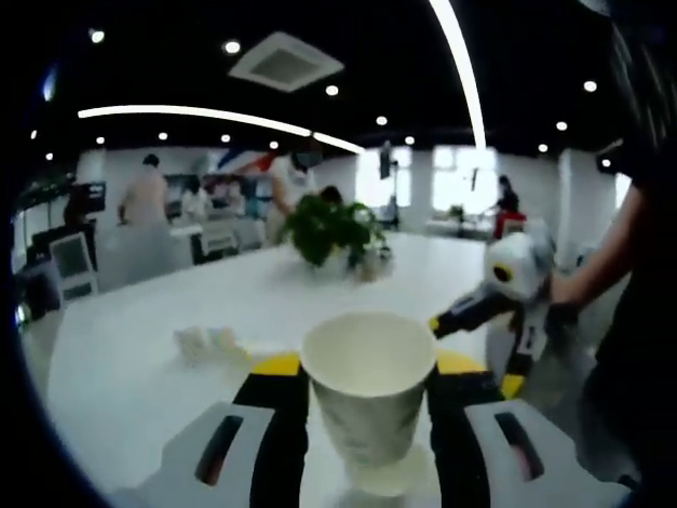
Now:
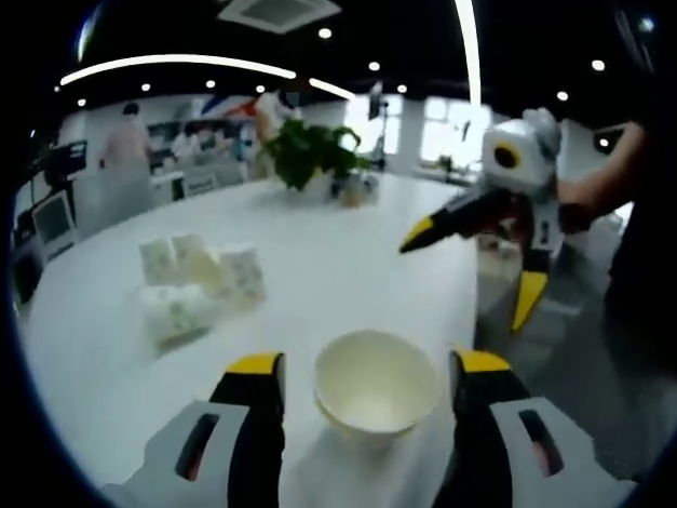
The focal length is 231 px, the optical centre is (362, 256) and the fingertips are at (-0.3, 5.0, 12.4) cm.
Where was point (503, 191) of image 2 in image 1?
[501, 297]
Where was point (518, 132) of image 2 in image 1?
[513, 253]
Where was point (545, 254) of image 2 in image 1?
[528, 358]
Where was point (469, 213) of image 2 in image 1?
[470, 314]
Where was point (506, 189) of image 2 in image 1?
[504, 295]
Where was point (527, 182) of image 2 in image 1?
[520, 293]
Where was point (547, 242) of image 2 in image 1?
[532, 346]
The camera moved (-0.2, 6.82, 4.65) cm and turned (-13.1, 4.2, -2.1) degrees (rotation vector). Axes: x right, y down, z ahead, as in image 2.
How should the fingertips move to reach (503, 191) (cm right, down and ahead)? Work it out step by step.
In image 1: (501, 297)
Lens distortion: too large to triangulate
Depth by eye ≈ 20.6 cm
Right of the camera ≈ 15.1 cm
Down from the camera ≈ -6.9 cm
Offset = (right, down, depth) − fingertips = (15.1, -6.9, 20.6) − (-0.3, 5.0, 12.4) = (15.4, -11.9, 8.2) cm
Between the fingers? no
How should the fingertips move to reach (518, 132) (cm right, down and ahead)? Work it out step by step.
In image 1: (513, 253)
Lens distortion: too large to triangulate
Depth by eye ≈ 14.6 cm
Right of the camera ≈ 13.7 cm
Down from the camera ≈ -10.9 cm
Offset = (right, down, depth) − fingertips = (13.7, -10.9, 14.6) − (-0.3, 5.0, 12.4) = (14.0, -15.9, 2.2) cm
Between the fingers? no
